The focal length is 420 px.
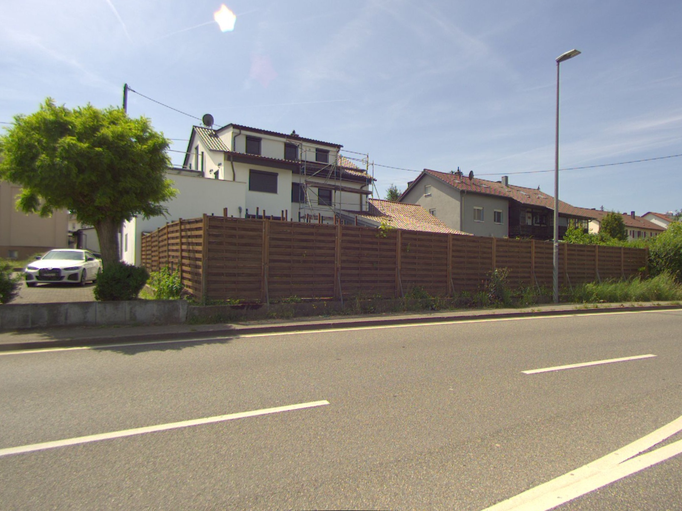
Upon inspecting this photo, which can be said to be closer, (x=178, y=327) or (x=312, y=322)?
(x=178, y=327)

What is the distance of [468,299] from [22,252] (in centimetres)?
4954

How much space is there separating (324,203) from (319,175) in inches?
73.2

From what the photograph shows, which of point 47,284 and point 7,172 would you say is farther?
point 47,284

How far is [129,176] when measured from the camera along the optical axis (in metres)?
8.51

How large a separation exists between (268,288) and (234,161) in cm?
1553

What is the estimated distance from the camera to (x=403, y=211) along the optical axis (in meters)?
32.3

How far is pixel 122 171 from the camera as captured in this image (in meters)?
8.48

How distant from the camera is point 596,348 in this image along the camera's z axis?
7.08m

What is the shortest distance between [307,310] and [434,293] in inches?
157

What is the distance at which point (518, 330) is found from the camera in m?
8.49

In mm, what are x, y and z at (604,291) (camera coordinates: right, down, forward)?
(9426, 1243, 14783)

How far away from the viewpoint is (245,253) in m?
9.41

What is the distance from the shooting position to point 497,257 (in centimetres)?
1344

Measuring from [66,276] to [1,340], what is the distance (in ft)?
36.8

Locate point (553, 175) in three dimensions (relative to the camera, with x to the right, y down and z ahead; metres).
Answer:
(7.23, -2.62, 14.13)

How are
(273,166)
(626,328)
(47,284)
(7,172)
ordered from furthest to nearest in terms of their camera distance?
(273,166), (47,284), (626,328), (7,172)

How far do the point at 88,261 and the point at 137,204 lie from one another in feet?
37.1

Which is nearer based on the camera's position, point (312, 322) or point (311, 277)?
point (312, 322)

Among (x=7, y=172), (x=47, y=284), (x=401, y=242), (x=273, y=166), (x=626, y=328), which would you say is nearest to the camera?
(x=7, y=172)

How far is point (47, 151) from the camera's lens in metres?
7.56

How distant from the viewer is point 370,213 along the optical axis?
91.6 ft

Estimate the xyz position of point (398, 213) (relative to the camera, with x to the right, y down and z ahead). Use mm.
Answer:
(4309, -3032, 31055)
